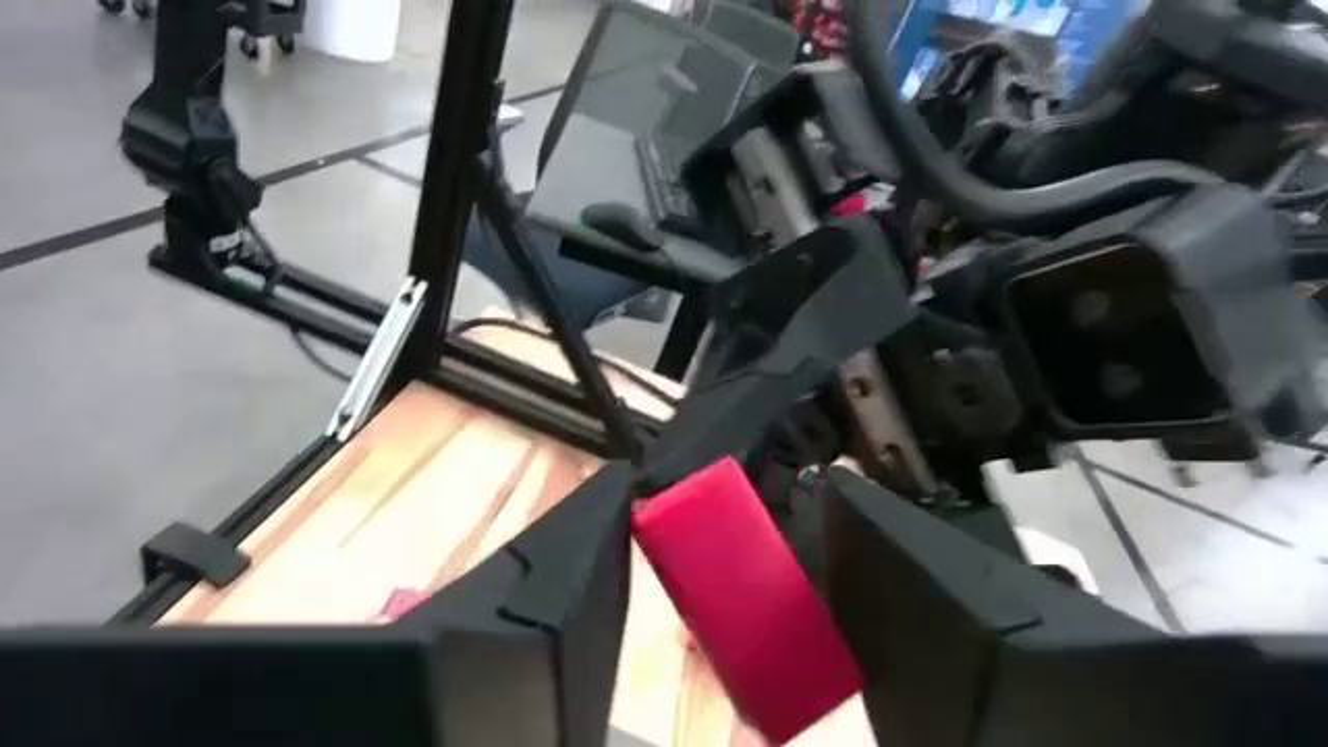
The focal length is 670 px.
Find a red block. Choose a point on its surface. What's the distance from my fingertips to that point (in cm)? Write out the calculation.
Where the fingertips would meet: pixel (729, 491), depth ≈ 10.9 cm
Red block: pixel (741, 594), depth ≈ 8.8 cm
Forward = object depth − fingertip depth = 8.8 − 10.9 = -2.1 cm
Right of the fingertips ≈ 0.0 cm
Down from the fingertips ≈ 1.0 cm
Total distance = √(forward² + right² + down²) = √((-2.1)² + 0.0² + 1.0²) = 2.3 cm
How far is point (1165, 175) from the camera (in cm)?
16.4
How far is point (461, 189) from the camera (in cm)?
56.5
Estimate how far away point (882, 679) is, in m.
0.082
